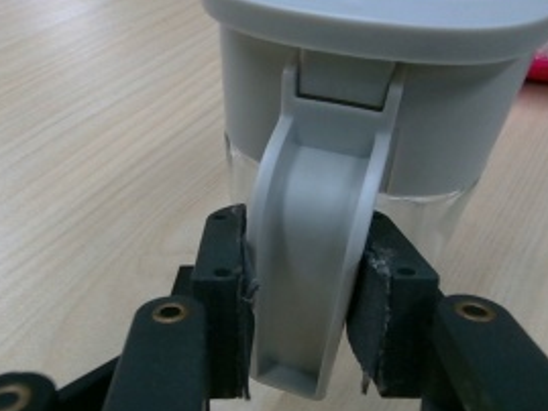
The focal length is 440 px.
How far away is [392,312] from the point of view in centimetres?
7.6

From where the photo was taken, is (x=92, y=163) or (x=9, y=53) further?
(x=9, y=53)

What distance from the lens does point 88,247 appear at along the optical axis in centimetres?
18.3

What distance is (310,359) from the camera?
3.80 inches

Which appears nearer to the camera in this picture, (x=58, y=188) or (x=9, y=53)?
(x=58, y=188)

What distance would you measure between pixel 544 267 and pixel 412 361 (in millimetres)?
130

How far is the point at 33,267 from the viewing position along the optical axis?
17.6 cm

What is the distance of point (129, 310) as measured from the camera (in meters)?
0.164

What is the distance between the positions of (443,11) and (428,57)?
1.1 centimetres

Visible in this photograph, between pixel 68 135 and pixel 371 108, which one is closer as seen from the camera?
pixel 371 108

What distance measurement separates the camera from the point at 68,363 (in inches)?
5.87

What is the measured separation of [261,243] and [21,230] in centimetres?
14.9

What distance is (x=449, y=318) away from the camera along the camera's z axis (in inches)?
2.74

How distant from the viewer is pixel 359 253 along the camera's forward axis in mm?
83

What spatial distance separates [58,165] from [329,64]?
7.15 inches

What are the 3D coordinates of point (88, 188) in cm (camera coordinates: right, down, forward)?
(-8.8, -0.8, 20.7)

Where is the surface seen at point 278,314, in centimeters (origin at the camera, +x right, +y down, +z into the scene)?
(0.1, 2.3, 9.3)

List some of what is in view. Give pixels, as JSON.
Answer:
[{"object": "grey lid", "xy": [381, 1]}]
